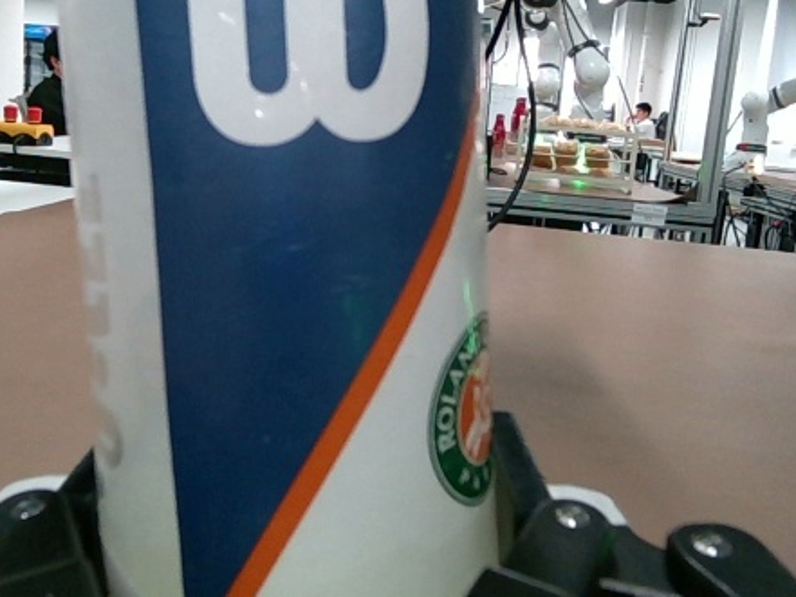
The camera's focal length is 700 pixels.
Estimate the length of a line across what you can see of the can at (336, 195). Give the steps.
True size ≈ 6.0 cm
Endpoints: (76, 208), (485, 189)
Apparent size = √((485 - 76)² + (208 - 189)²) = 409 px
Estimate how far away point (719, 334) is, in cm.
61.3
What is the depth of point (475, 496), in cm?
10.8
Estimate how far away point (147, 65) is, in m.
0.09
